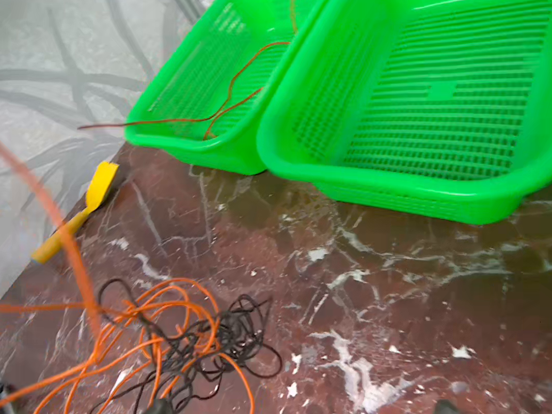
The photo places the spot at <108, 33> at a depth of 74.3 cm.
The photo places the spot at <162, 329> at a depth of 41.9 cm.
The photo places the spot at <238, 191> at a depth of 48.4 cm.
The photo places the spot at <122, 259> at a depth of 53.4 cm.
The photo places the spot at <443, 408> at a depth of 8.5 cm.
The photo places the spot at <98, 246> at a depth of 58.5 cm.
